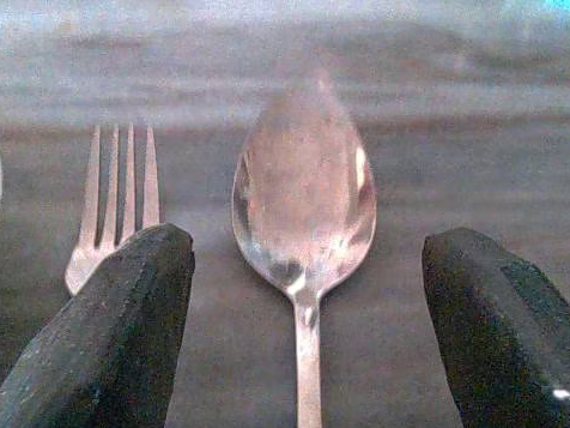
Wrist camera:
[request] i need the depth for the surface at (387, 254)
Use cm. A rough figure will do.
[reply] 14 cm
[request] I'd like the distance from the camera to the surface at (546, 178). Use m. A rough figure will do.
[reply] 0.16 m
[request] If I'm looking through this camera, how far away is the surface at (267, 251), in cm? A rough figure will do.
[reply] 13 cm
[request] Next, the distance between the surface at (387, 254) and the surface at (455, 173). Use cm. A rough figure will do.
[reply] 5 cm
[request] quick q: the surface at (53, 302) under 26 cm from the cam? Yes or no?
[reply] yes
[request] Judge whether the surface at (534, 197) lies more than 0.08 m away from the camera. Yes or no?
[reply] yes
